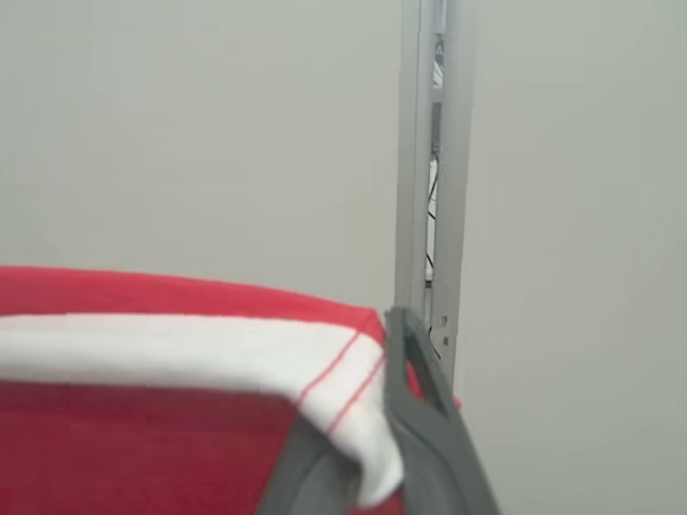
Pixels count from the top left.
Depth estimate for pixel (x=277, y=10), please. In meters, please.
Maybe 0.655 m.
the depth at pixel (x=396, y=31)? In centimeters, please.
Its depth is about 63.2 cm.
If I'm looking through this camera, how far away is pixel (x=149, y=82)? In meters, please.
Roughly 0.697 m from the viewpoint.
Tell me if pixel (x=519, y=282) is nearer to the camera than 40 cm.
no
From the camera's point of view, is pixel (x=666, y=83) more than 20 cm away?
yes
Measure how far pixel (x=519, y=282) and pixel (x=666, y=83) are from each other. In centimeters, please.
I get 24.9 cm.
